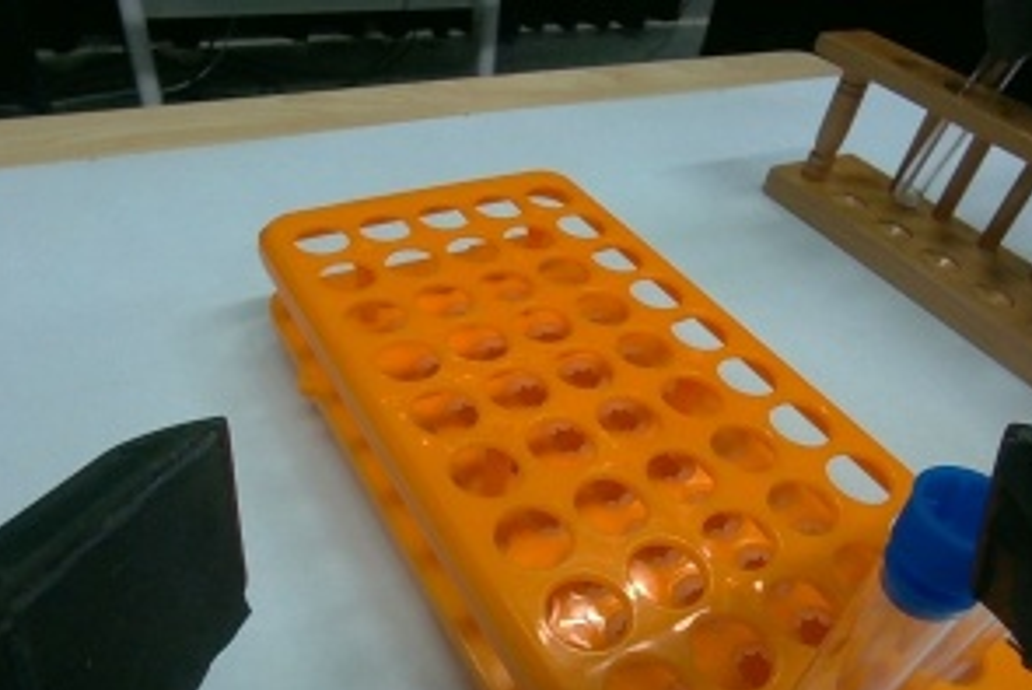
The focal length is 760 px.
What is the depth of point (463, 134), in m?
0.428
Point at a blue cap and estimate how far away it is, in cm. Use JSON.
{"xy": [939, 523], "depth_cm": 10.4}
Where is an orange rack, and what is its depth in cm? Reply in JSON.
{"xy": [634, 499], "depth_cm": 19.1}
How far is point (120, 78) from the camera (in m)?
1.775
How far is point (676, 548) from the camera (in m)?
0.181
